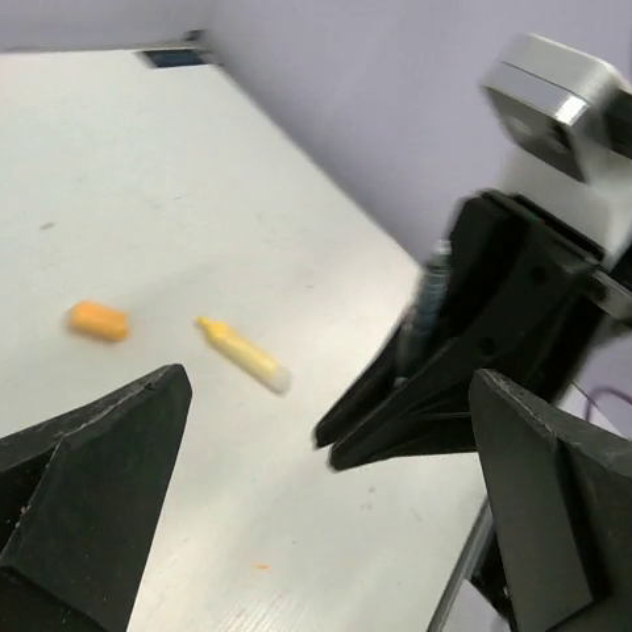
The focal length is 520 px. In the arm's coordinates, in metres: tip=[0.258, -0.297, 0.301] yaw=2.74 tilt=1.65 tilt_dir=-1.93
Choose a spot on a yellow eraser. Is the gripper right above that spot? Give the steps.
Yellow eraser: at (94, 319)
Going straight down, the gripper lands at: (110, 614)
Error right in the image ≈ -0.082 m
Error up in the image ≈ 0.195 m
Image right, in the arm's axes = (cos(yaw), sin(yaw)) = (cos(2.74), sin(2.74)) = (-0.920, 0.391)
Image up, in the arm's axes = (-sin(yaw), cos(yaw)) = (-0.391, -0.920)
Move = error right × image right + error up × image up = -0.082 × (-0.920, 0.391) + 0.195 × (-0.391, -0.920) = (-0.001, -0.211) m
New position = tip + move = (0.258, -0.297) + (-0.001, -0.211) = (0.257, -0.508) m
Distance to move = √((-0.001)² + (-0.211)²) = 0.211 m
Lined up (within 0.02 m)? 0.211 ≥ 0.02, so no
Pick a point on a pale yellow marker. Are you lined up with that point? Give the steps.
Pale yellow marker: at (225, 339)
Going straight down, the gripper lands at: (110, 614)
Error right in the image ≈ 0.027 m
Error up in the image ≈ 0.228 m
Image right, in the arm's axes = (cos(yaw), sin(yaw)) = (cos(2.74), sin(2.74)) = (-0.920, 0.391)
Image up, in the arm's axes = (-sin(yaw), cos(yaw)) = (-0.391, -0.920)
Move = error right × image right + error up × image up = 0.027 × (-0.920, 0.391) + 0.228 × (-0.391, -0.920) = (-0.114, -0.199) m
New position = tip + move = (0.258, -0.297) + (-0.114, -0.199) = (0.144, -0.496) m
Distance to move = √((-0.114)² + (-0.199)²) = 0.229 m
Lined up (within 0.02 m)? 0.229 ≥ 0.02, so no
